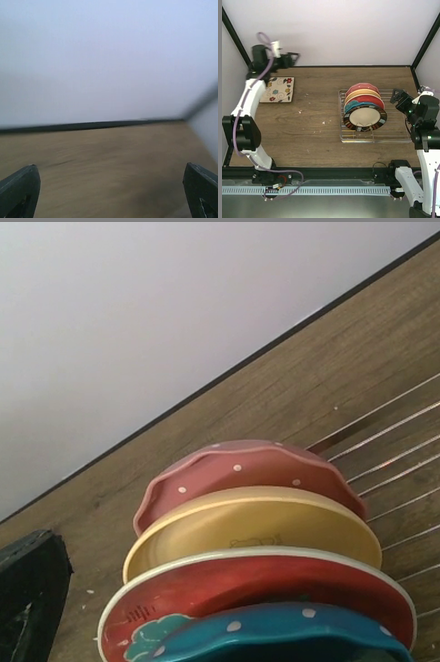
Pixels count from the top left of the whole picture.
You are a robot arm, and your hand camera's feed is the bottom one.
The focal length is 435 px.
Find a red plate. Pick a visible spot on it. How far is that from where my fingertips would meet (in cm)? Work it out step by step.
Where the fingertips would meet: pixel (267, 556), depth ≈ 9.5 cm
Red plate: pixel (240, 583), depth ≈ 27.8 cm
Ahead = object depth - fingertip depth = 27.8 - 9.5 = 18.3 cm
Right of the fingertips ≈ -1.4 cm
Down from the fingertips ≈ 8.4 cm
Total distance = √(ahead² + right² + down²) = √(18.3² + (-1.4)² + 8.4²) = 20.2 cm
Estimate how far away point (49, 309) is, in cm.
59.0
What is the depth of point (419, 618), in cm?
35.7
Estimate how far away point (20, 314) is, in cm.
58.6
